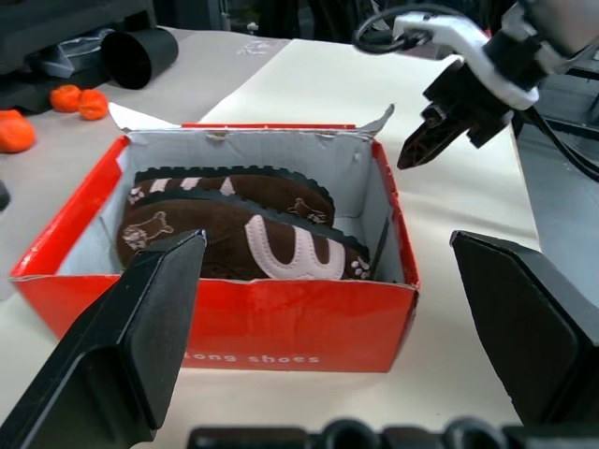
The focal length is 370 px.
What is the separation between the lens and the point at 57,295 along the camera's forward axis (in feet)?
0.605

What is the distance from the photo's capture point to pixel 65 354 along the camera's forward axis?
58 millimetres

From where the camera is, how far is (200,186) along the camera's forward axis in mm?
239

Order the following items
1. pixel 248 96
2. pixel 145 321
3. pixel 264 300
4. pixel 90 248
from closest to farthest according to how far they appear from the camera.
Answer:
1. pixel 145 321
2. pixel 264 300
3. pixel 90 248
4. pixel 248 96

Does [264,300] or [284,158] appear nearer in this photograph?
[264,300]

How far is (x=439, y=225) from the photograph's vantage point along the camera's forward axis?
320 mm

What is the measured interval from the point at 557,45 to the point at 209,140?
239mm

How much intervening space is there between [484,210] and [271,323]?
0.803ft

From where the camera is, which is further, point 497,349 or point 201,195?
point 201,195

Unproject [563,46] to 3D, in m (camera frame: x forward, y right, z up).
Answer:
(0.226, 0.164, 0.112)

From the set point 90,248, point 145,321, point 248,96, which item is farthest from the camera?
point 248,96

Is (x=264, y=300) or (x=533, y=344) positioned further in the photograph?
(x=264, y=300)

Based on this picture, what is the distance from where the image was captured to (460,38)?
0.251 meters

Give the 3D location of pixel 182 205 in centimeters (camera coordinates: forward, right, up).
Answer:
(21.8, -6.9, 1.2)

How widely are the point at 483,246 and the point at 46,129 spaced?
1.744 ft

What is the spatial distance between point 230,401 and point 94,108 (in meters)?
0.423

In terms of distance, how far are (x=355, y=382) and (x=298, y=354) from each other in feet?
0.131

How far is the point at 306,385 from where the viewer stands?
21.8 cm

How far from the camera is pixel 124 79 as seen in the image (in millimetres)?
556

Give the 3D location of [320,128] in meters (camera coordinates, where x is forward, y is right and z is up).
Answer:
(0.281, 0.016, 0.074)

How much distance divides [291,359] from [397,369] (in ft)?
0.216

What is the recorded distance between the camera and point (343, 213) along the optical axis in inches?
12.31

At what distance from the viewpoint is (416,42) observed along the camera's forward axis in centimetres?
26.4
